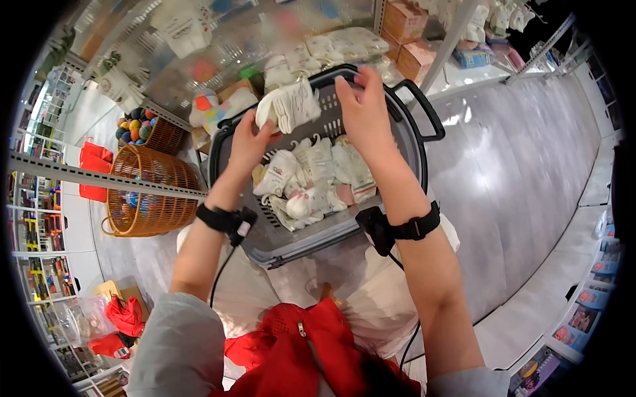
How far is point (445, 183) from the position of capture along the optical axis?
29.38 inches

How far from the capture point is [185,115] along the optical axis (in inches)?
25.46

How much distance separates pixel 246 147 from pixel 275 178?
363 millimetres

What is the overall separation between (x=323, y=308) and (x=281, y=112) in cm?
35.5

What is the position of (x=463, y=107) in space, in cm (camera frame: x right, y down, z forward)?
(73.6, -43.5, 77.6)

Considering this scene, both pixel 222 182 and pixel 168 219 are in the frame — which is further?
pixel 168 219

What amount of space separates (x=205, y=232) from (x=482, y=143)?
1.131 metres

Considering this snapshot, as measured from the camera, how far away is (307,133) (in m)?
0.662

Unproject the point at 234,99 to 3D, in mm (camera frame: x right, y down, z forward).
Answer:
(-249, -279, 527)

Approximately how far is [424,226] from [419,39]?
775mm

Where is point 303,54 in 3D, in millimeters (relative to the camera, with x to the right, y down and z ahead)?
(-45, -434, 529)

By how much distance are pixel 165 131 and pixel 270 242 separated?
62.7cm

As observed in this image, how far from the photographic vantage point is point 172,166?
576 millimetres

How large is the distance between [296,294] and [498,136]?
127.3cm

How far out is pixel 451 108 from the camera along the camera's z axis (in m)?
0.787

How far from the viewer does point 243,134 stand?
296 millimetres

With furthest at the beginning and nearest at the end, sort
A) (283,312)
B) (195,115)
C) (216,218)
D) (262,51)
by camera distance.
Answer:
(262,51) → (195,115) → (283,312) → (216,218)

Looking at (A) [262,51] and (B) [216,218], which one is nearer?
(B) [216,218]

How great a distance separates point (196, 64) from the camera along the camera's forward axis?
483 mm

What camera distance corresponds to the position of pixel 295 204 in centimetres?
61.7

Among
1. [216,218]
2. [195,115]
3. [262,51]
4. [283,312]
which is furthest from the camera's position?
[262,51]

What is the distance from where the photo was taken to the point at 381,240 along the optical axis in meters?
0.253

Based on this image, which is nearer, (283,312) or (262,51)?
(283,312)
